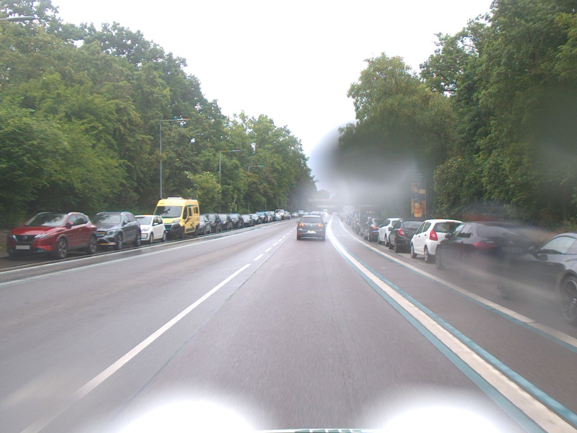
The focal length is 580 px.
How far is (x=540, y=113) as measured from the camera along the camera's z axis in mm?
26517

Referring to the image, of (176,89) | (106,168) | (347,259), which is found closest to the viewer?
(347,259)

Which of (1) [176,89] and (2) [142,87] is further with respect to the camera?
(1) [176,89]

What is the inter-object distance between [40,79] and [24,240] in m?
20.5

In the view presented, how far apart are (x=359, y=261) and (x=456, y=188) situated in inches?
1260

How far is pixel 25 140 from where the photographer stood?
24.7 metres

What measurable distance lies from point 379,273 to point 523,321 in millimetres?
6931

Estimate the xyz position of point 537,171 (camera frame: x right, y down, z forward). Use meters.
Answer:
(10.83, -1.86, 24.96)

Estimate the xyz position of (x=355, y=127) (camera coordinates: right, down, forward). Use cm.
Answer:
(502, -633, 4355)

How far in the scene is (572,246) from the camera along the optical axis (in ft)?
30.8

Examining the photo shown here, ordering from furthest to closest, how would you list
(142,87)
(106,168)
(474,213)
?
(142,87)
(474,213)
(106,168)

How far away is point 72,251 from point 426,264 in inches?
515

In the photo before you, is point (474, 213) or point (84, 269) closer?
point (84, 269)

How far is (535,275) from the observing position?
33.4 feet

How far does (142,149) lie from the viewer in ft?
125

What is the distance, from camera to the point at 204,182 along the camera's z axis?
60449mm

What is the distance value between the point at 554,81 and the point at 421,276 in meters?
14.8

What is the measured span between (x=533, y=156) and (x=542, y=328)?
22.6 m

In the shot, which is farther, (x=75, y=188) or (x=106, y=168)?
(x=106, y=168)

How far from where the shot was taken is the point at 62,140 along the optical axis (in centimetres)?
2409

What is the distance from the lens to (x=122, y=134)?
124 ft

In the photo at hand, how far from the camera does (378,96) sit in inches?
1637

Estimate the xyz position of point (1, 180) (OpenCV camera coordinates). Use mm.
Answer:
(-11164, -1320, 23131)
